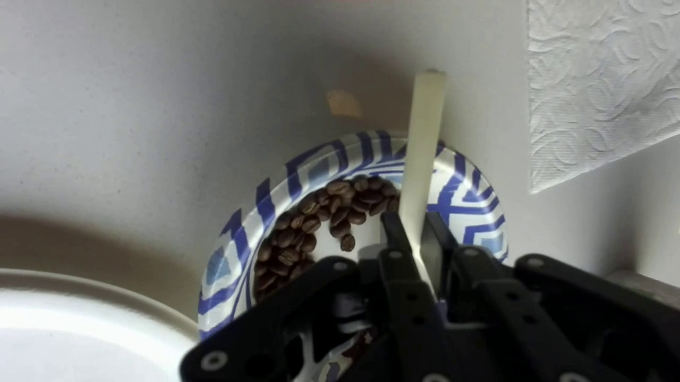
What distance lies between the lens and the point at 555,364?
0.07 metres

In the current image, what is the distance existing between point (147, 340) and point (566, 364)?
15.1 cm

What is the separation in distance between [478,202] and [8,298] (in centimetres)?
18.5

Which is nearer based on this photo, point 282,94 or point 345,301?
point 345,301

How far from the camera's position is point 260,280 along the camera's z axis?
0.583 feet

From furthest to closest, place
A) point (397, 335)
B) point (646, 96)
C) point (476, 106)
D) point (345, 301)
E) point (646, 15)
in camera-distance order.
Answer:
point (646, 96)
point (646, 15)
point (476, 106)
point (345, 301)
point (397, 335)

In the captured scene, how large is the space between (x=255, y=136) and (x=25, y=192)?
0.287 ft

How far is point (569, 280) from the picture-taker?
0.364 ft

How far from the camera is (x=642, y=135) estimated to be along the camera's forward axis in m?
0.27

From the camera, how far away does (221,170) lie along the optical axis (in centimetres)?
17.0

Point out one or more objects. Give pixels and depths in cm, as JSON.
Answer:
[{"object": "white spoon", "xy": [423, 127], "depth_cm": 14.9}]

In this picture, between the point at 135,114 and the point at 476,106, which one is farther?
the point at 476,106

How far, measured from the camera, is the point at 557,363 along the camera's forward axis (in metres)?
0.07

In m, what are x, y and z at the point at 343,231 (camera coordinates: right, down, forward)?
(0.001, 0.018, 0.190)

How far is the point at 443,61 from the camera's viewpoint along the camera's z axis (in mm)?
194

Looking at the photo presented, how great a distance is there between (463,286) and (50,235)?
155mm

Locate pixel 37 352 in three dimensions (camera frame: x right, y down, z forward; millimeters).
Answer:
(-122, 64, 156)

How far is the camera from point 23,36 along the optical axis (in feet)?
0.43
